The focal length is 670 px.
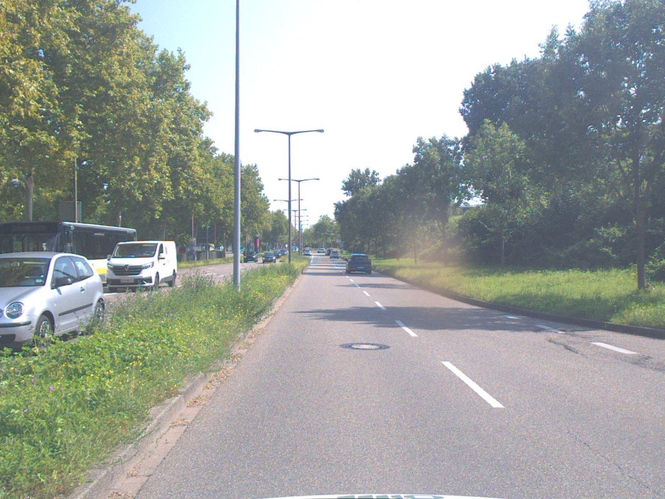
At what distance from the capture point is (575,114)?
17.7 metres

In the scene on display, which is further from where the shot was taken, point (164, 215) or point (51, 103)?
point (164, 215)

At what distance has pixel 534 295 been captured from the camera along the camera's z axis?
19.5 m

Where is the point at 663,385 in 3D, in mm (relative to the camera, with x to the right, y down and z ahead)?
(3966, 1551, 7913)

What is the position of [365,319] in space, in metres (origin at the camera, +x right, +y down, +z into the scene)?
(0.77, 1.56, 15.51)

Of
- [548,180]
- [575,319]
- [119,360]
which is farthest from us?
[548,180]

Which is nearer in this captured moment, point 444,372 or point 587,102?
point 444,372

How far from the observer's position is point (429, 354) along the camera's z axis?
10.4 metres

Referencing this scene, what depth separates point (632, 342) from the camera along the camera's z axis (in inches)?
472

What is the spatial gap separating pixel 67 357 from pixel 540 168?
53.4 ft

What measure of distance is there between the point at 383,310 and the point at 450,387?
35.1 ft

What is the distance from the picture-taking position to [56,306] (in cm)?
1022

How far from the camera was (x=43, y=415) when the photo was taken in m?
4.72

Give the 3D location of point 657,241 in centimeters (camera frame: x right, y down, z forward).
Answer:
(1342, -30, 2725)

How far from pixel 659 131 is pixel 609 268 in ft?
35.4

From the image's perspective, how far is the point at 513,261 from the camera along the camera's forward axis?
129 ft

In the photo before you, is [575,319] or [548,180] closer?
[575,319]

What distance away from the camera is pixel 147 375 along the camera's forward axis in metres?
6.92

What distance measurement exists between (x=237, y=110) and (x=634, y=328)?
10784 millimetres

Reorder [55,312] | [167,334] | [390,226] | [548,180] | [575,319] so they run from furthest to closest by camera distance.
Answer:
[390,226] → [548,180] → [575,319] → [55,312] → [167,334]

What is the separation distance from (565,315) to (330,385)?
10.1 metres

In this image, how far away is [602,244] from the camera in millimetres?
27829

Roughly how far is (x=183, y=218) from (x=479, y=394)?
71.8m
